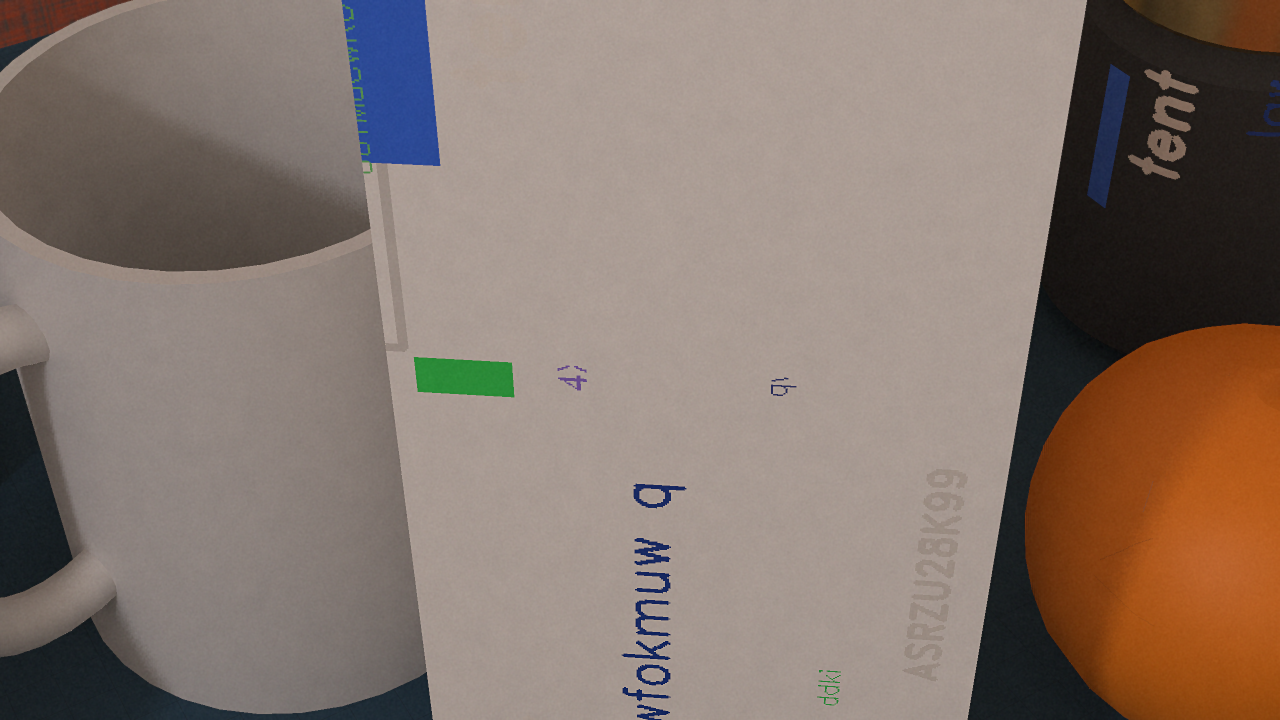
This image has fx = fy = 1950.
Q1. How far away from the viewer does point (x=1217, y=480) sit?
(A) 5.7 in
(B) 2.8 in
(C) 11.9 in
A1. (C) 11.9 in

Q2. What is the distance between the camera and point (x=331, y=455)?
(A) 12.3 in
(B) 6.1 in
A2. (A) 12.3 in

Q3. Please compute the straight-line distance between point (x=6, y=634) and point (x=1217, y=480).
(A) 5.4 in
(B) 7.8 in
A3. (B) 7.8 in

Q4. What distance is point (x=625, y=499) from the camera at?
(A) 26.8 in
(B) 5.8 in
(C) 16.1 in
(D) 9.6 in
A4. (D) 9.6 in

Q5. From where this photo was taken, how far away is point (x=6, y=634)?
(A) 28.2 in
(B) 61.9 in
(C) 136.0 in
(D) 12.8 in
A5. (D) 12.8 in

